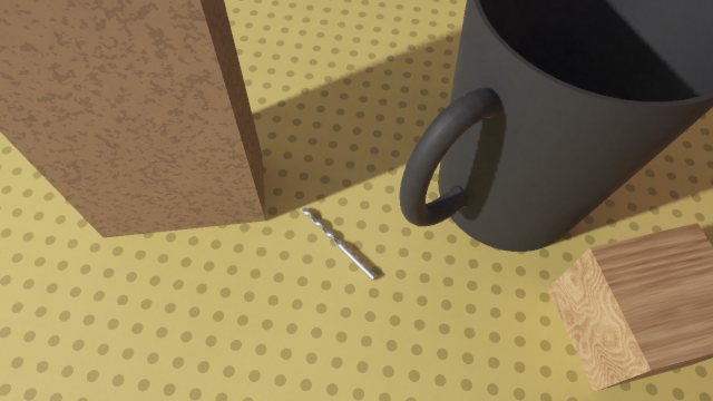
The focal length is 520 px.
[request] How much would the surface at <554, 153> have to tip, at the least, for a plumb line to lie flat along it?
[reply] 4 degrees
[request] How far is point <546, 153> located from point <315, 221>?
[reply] 12.0 centimetres
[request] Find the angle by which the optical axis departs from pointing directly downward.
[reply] 29 degrees
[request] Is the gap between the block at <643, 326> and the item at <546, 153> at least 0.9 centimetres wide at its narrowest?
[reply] Yes
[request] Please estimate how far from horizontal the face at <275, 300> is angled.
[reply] 0 degrees
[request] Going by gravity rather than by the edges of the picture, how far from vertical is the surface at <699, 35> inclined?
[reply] 4 degrees
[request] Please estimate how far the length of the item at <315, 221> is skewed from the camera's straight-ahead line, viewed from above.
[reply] 46 degrees
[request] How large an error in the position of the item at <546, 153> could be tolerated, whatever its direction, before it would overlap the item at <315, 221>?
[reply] 3.4 centimetres
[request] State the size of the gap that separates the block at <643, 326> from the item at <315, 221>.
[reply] 8.0 centimetres
